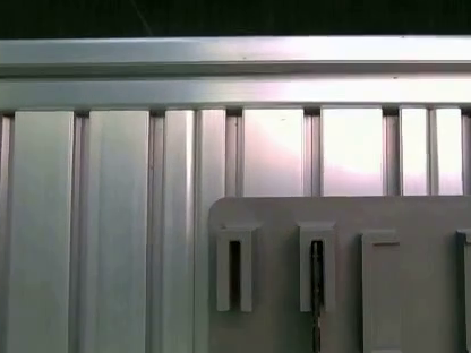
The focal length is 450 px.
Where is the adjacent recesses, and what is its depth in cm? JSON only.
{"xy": [380, 298], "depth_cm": 20.7}
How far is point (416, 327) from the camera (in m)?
0.214
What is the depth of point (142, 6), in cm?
102.7
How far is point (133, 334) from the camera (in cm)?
22.2
